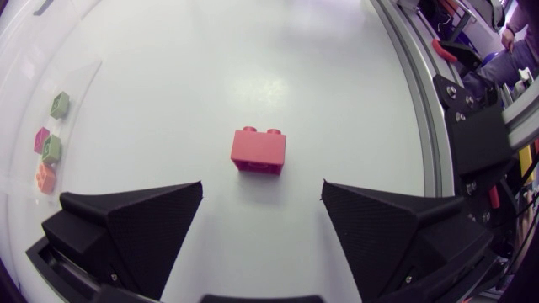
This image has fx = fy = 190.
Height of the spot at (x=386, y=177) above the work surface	0.0cm.
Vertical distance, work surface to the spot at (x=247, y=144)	3.1cm.
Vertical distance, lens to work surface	13.9cm.
